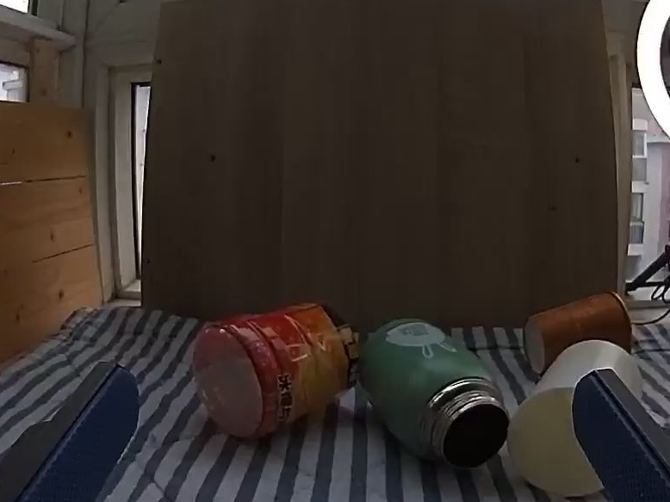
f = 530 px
Give the 3D distance separating the green flask seen at (437, 399) and the white cup seen at (542, 445).
A) 6.9 cm
B) 1.6 cm
C) 3.3 cm
D) 0.7 cm
A) 6.9 cm
Set the gripper width for the green flask seen at (437, 399): how wide is it?
A) 15.3 cm
B) 32.5 cm
C) 7.2 cm
C) 7.2 cm
What's the z-distance of the green flask seen at (437, 399) from the camera?
A) 29.6 cm
B) 7.5 cm
C) 14.9 cm
A) 29.6 cm
What distance is the white cup seen at (542, 445) from the camera at?
A) 27.1 cm
B) 56.7 cm
C) 39.2 cm
D) 18.7 cm
A) 27.1 cm
